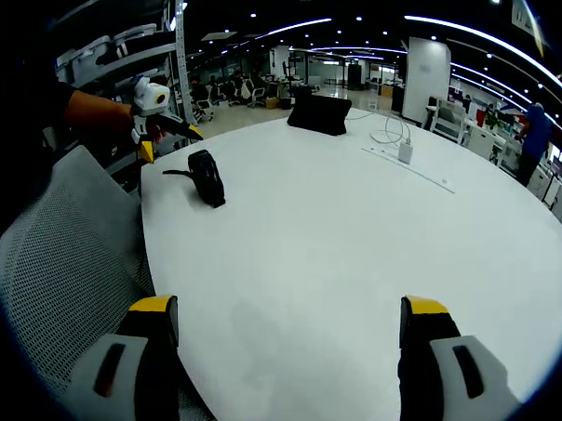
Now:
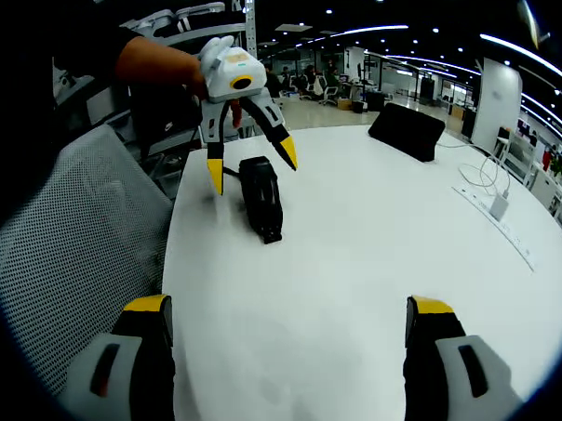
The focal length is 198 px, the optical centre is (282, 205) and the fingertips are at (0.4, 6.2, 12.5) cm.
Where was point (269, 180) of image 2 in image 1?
[210, 163]
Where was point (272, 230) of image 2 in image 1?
[218, 199]
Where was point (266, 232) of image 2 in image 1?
[214, 201]
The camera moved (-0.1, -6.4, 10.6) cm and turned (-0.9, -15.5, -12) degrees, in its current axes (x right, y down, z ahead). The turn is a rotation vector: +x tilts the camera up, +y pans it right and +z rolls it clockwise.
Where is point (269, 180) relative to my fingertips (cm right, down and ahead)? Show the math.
In image 1: (210, 163)
Lens distortion: too large to triangulate
Depth ~ 24.1 cm
Right of the camera = (x - centre x) * depth / focal length = (269 - 282) * 24.1 / 198 = -1.6 cm
Down from the camera = (y - centre y) * depth / focal length = (180 - 205) * 24.1 / 198 = -3.0 cm
Offset = (right, down, depth) - fingertips = (-1.6, -3.0, 24.1) - (0.4, 6.2, 12.5) = (-2.0, -9.2, 11.6) cm
If I closed now, would that point be between the fingertips? no
